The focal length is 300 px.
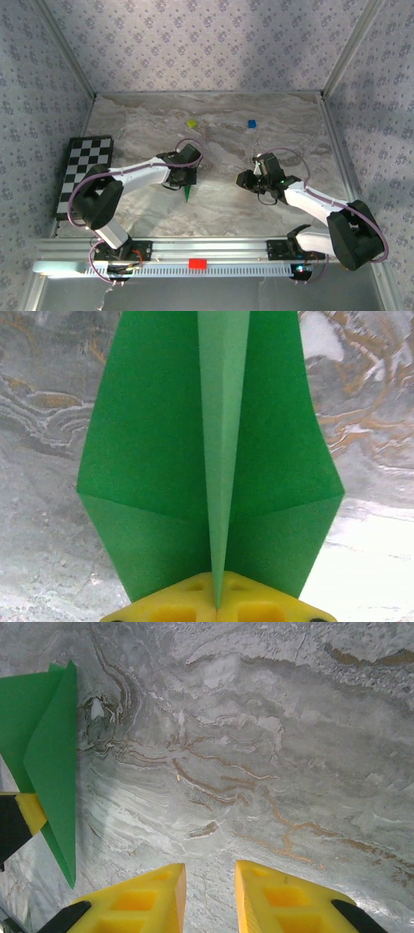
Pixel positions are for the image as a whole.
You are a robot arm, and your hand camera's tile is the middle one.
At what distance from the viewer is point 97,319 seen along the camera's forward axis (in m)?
0.101

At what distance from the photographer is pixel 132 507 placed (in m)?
0.087

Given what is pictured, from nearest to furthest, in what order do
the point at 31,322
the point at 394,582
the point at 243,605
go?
the point at 243,605 → the point at 31,322 → the point at 394,582

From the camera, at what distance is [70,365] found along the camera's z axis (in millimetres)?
102

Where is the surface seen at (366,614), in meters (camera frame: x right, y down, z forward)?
(0.070, 0.065, 0.127)

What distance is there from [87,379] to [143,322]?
29 millimetres

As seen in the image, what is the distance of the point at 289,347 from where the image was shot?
0.301ft

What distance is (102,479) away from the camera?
8.9 centimetres

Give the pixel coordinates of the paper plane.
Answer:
(215, 445)

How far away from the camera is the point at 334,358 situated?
111 millimetres

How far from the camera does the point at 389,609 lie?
12.8cm

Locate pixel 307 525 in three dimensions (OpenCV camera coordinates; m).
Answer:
(0.029, 0.017, 0.084)

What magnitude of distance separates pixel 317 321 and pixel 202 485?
0.245ft

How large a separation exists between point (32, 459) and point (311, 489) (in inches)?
3.69

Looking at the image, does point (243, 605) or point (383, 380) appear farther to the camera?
point (383, 380)

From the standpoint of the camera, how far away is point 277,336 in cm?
9.2

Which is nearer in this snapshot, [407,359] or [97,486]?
[97,486]

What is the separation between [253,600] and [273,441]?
43mm
